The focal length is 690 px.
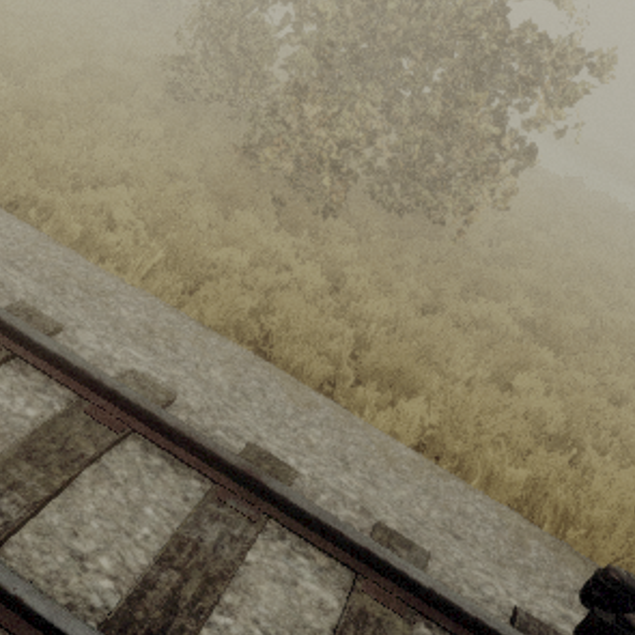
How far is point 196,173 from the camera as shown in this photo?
10.9 m

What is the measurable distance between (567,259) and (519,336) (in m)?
4.83

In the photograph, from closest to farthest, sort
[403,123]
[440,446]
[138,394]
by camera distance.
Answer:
[138,394], [440,446], [403,123]

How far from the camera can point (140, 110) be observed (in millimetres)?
12400

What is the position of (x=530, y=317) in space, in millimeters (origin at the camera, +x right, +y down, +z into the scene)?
(3539, -38, 11651)

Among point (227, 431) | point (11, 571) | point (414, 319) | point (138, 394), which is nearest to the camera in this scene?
point (11, 571)

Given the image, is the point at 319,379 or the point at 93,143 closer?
the point at 319,379

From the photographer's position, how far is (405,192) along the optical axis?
39.8ft

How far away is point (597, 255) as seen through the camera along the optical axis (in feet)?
55.6

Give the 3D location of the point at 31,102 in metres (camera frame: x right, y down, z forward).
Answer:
(-4.03, -3.04, 9.36)

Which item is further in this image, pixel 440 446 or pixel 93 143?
pixel 93 143

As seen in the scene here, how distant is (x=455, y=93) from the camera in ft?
36.6

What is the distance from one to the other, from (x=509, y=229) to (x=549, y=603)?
36.2ft

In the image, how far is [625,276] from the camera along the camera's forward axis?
16.0 m

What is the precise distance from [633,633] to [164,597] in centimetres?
220

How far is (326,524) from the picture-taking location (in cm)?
436

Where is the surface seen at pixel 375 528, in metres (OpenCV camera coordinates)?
(0.38, 1.41, 4.78)

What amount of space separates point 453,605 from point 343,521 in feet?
2.61

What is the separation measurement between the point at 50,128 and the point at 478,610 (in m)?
7.76

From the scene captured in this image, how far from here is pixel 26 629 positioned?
3163 millimetres

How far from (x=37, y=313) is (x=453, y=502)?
3.62 metres

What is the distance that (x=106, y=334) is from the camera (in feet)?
17.9

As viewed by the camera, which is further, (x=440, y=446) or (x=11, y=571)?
(x=440, y=446)
